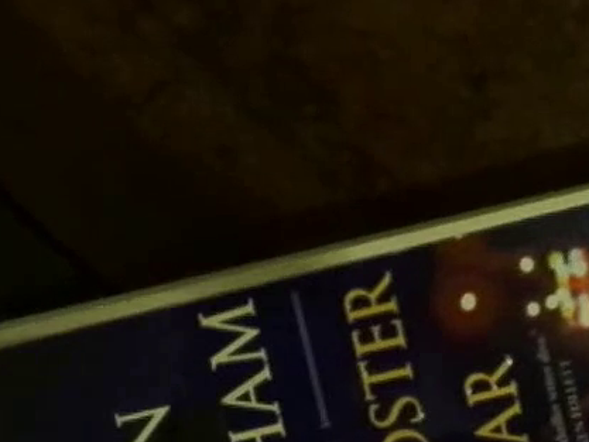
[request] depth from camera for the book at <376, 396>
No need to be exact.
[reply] roughly 26 centimeters
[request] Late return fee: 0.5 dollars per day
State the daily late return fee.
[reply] The late return fee is 0.5 dollars per day.
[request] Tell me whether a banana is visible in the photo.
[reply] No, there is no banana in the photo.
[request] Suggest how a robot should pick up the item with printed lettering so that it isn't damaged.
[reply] Grip it gently by its edges.
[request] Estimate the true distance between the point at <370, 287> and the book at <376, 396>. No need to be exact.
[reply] roughly 3 centimeters
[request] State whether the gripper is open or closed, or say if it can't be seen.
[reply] Gripper not visible.
